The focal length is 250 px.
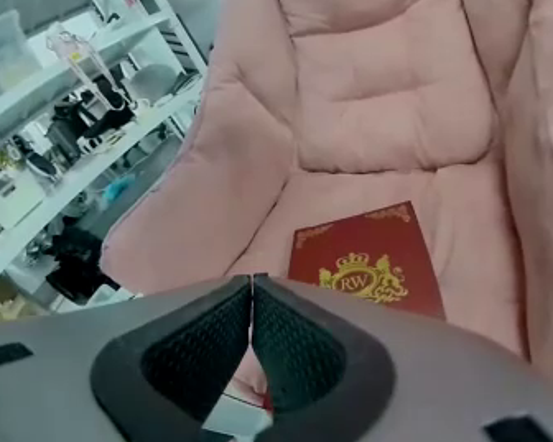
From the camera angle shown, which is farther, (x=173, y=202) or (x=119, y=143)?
(x=119, y=143)

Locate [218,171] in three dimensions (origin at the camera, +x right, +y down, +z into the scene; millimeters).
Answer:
(-92, -75, 378)

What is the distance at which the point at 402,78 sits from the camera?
1.185 ft

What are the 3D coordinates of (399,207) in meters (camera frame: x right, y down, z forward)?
(0.159, -0.012, 0.313)

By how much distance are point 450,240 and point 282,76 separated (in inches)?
16.24

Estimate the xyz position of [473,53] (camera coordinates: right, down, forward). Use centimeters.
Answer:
(31.1, -23.0, 27.0)

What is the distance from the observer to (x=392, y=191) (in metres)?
0.39

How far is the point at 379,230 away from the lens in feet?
1.01

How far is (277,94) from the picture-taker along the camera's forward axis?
1.491 ft

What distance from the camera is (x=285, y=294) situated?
0.11 metres

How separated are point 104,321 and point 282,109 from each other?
18.70 inches

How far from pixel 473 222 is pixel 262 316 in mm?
295

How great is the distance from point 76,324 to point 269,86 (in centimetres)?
48.8

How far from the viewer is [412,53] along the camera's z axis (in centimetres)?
33.0

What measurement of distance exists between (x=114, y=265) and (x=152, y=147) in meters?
1.72

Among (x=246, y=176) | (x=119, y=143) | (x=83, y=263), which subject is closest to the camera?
(x=246, y=176)

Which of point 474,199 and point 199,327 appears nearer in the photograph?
point 199,327

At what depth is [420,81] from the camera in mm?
341

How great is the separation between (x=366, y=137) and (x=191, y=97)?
1.07 m

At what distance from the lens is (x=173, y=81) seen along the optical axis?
3.872 feet

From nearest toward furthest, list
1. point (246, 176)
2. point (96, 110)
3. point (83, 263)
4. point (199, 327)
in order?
point (199, 327) < point (246, 176) < point (83, 263) < point (96, 110)

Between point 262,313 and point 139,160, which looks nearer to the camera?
point 262,313

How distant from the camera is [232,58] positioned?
16.56 inches
